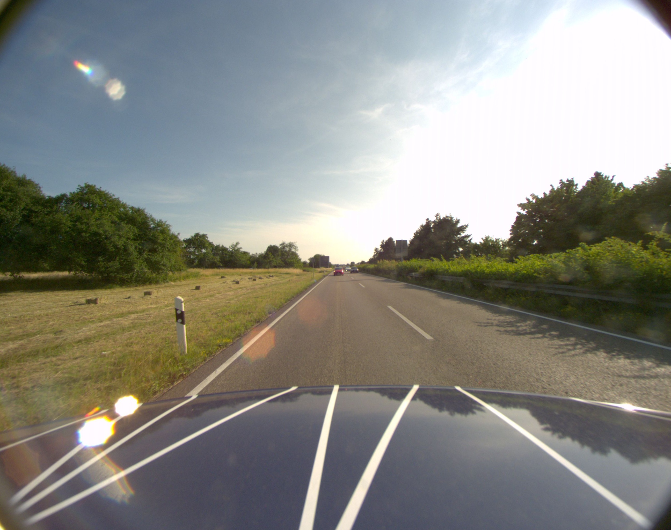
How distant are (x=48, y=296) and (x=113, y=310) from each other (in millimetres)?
11742

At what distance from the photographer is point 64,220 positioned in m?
19.6

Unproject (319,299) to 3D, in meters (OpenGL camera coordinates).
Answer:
(-0.88, -1.62, -11.88)

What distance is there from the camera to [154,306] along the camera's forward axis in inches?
499

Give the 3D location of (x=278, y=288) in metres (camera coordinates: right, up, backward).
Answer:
(-5.26, -1.86, -21.27)

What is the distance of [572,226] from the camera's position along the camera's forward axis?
2526 cm

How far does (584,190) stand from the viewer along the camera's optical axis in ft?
90.1

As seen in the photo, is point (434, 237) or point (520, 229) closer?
point (520, 229)

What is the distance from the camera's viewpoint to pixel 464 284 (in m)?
11.9

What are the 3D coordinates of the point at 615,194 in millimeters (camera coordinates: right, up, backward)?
(26692, 6974, -22544)

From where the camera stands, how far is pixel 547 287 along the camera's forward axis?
740cm

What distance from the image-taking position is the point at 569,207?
25.4 metres

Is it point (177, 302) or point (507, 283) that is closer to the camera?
point (507, 283)

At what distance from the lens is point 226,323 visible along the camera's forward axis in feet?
24.9

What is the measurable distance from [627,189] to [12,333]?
44329mm

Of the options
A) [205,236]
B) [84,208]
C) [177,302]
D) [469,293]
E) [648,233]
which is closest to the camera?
[469,293]

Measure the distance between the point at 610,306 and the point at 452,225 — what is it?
199 ft

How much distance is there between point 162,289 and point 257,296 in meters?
11.6

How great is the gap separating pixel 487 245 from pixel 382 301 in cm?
3891

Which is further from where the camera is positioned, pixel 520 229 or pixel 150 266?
pixel 520 229

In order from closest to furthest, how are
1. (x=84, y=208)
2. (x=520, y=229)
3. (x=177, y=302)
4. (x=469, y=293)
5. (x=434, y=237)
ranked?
(x=469, y=293)
(x=177, y=302)
(x=84, y=208)
(x=520, y=229)
(x=434, y=237)

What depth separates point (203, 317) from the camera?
9.20m

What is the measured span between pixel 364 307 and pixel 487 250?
40.9 metres
